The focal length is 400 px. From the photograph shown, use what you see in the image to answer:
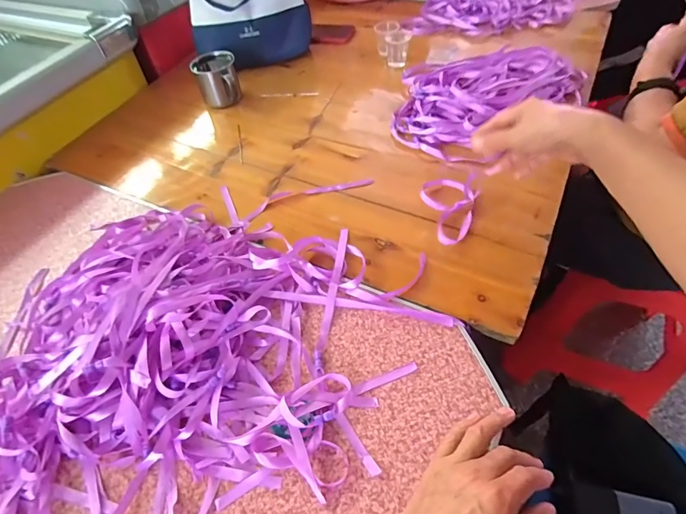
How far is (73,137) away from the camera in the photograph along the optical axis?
0.743 m

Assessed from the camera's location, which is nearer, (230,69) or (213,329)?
(213,329)

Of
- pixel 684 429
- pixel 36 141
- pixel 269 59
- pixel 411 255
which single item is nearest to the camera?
pixel 411 255

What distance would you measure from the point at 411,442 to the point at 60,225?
58.0cm

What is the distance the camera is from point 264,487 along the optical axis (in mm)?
369

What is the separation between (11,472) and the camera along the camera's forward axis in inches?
14.45

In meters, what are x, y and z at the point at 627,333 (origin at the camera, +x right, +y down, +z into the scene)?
(0.769, 0.209, 1.167)

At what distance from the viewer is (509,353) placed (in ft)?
3.753

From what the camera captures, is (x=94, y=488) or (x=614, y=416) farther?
(x=614, y=416)

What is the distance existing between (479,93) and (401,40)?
8.01 inches

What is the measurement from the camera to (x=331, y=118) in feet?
2.372

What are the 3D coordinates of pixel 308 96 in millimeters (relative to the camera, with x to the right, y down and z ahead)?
(-70, -315, 782)

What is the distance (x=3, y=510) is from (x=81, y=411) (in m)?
0.106

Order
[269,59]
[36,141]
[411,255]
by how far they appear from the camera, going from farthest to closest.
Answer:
[269,59] → [36,141] → [411,255]

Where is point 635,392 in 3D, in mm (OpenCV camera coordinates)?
(680, 317, 1005)

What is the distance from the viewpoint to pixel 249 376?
16.95 inches

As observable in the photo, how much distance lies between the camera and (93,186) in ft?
2.080

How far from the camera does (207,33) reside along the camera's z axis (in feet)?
2.562

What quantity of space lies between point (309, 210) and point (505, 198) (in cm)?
26.9

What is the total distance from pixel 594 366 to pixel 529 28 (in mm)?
792

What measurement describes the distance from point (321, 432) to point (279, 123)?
1.785 ft

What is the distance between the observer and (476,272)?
1.668ft
